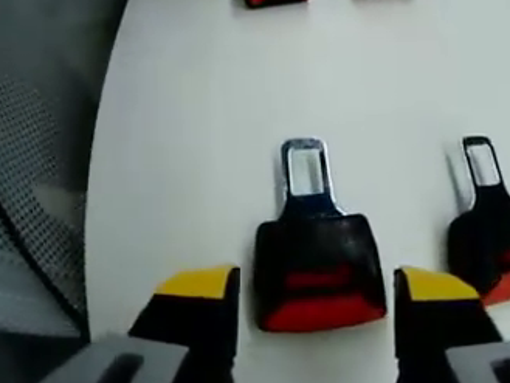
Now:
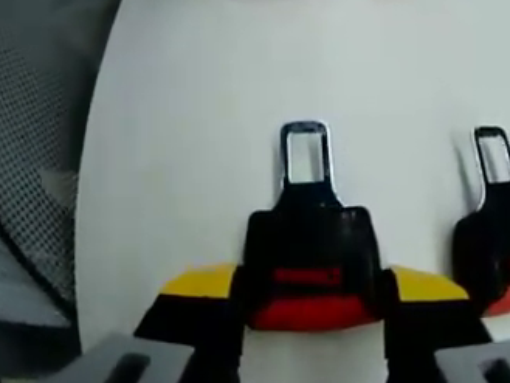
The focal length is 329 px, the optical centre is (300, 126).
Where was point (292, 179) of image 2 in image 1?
[294, 191]
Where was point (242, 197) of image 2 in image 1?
[245, 208]
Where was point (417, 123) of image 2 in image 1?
[409, 135]
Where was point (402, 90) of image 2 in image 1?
[394, 105]
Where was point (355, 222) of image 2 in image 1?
[356, 229]
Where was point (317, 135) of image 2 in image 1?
[315, 151]
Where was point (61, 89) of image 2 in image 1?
[64, 103]
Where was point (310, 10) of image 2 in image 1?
[306, 29]
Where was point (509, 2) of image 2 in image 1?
[491, 19]
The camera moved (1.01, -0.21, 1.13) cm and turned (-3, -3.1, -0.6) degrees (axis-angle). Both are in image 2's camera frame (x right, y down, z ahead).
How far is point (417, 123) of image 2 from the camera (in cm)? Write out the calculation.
Same point in image 1: (409, 135)
Lens distortion: too large to triangulate
Estimated depth ≈ 16.0 cm
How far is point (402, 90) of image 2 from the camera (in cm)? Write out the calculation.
Same point in image 1: (394, 105)
Lens distortion: small
Without the rotation = (394, 105) rotated by (3, 3.1, 0.6) degrees = (414, 88)
Disparity in x = 414 − 402 = 12 px
Pixels from centre = 414 − 300 = 114 px
Depth = (focal length × move right − pixels from centre × move ahead) ÷ disparity = (329 × 1.01 − 114 × 1.13) ÷ 12 = (332.29 − 128.82) ÷ 12 = 203.47 ÷ 12 = 17.0 cm
